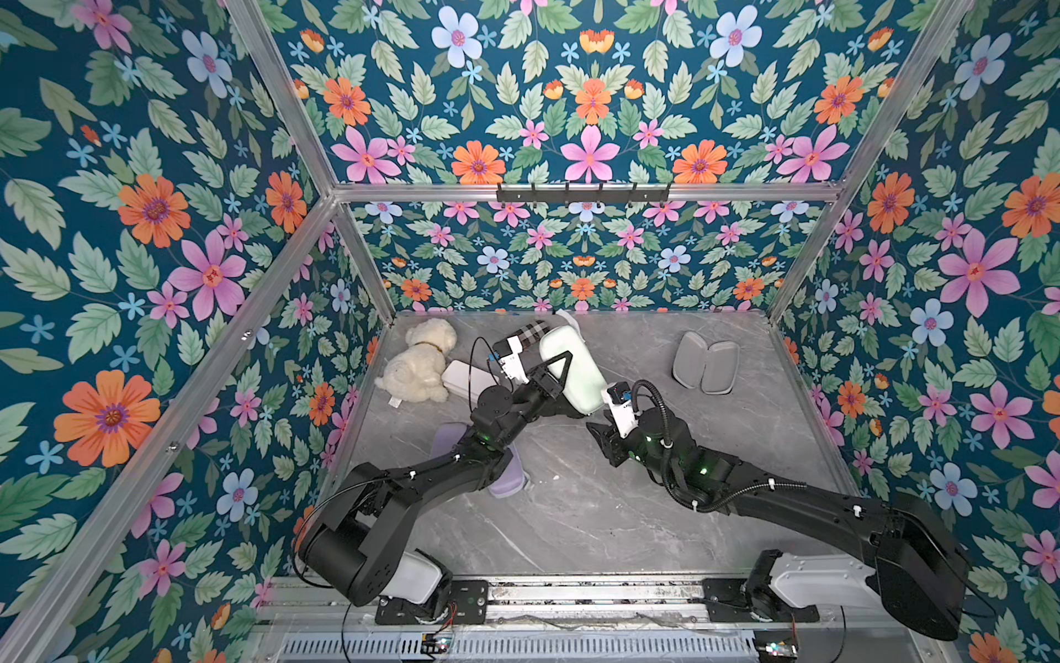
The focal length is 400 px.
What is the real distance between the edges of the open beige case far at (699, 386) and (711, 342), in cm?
15.0
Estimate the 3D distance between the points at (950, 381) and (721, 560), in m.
0.526
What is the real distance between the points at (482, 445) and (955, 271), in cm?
87.4
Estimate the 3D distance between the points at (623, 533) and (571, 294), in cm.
67.4
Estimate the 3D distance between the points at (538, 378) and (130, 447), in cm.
56.1
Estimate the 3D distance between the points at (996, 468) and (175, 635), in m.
1.282
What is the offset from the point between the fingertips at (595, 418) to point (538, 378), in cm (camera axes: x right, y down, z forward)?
-10.8, -8.5, -9.5
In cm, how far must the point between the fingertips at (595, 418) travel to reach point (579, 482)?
19.5
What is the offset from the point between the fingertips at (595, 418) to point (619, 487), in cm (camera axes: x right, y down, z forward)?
6.2, 16.8, 9.6
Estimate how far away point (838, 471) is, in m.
0.962
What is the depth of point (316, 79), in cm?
78.2
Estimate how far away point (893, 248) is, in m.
0.834
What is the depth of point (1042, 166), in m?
0.575
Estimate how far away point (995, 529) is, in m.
0.645
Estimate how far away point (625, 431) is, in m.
0.706
